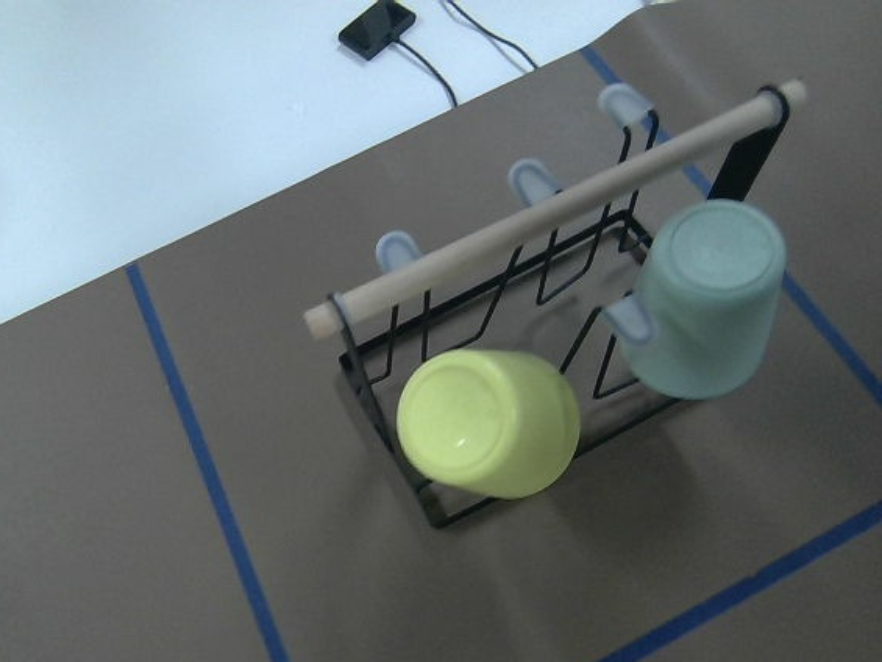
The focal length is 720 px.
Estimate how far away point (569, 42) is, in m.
0.74
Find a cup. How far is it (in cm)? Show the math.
Pixel: (487, 420)
Edges: (487, 350), (487, 494)
Size in pixels = 494 − 350 = 144 px
Physical size ≈ 6.6 cm
Depth = focal length × physical size ÷ size in pixels = 720 × 6.6 ÷ 144 = 33.0 cm
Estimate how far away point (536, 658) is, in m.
0.42
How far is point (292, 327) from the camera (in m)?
0.53
